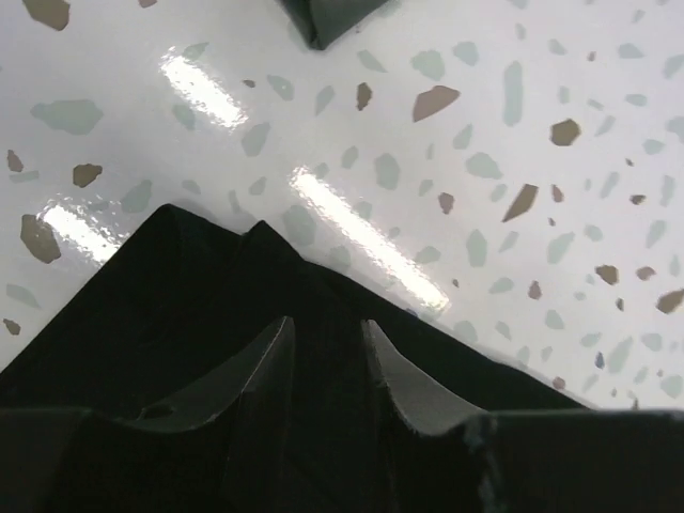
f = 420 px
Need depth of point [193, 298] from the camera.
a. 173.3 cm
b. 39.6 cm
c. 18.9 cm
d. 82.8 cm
c
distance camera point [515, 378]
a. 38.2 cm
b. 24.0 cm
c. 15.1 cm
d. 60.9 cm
b
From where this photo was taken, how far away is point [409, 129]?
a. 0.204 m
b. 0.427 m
a
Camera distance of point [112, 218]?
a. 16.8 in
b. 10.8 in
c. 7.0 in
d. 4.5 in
c
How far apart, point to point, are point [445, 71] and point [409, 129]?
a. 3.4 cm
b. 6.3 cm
a
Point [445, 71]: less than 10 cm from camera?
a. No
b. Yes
a
